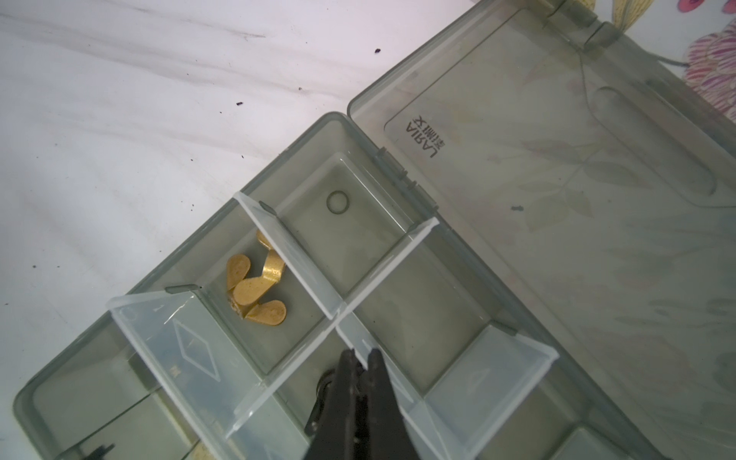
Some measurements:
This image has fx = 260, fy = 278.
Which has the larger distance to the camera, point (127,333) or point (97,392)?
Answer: point (97,392)
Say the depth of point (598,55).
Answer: 19.1cm
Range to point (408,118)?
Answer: 18.4cm
